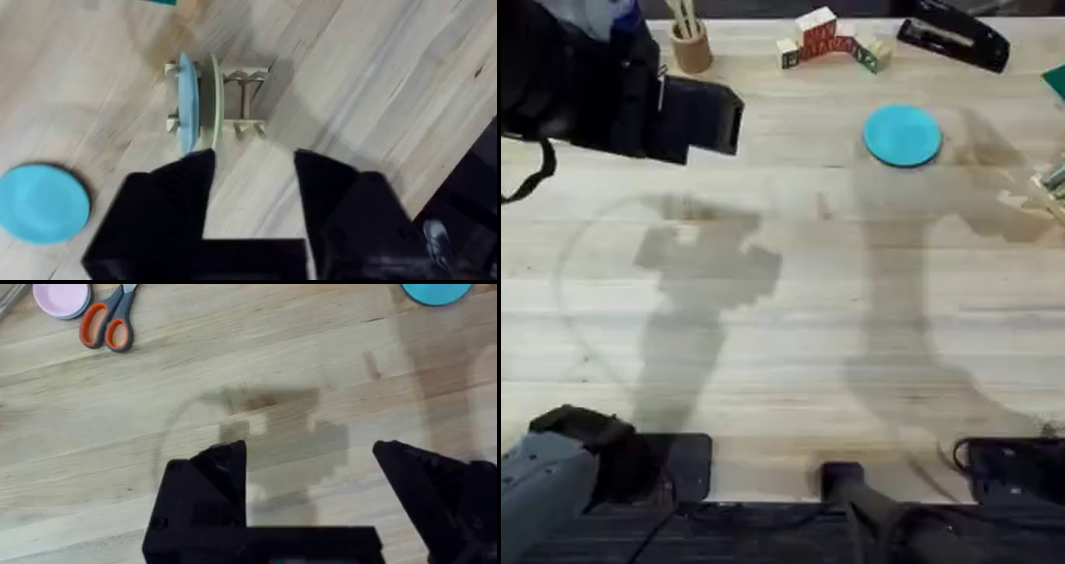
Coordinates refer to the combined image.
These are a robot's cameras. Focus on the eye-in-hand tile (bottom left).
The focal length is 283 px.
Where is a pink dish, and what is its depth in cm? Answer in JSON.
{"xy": [60, 296], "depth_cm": 42.2}
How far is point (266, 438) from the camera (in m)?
0.43
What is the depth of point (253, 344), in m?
0.43
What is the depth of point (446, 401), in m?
0.43
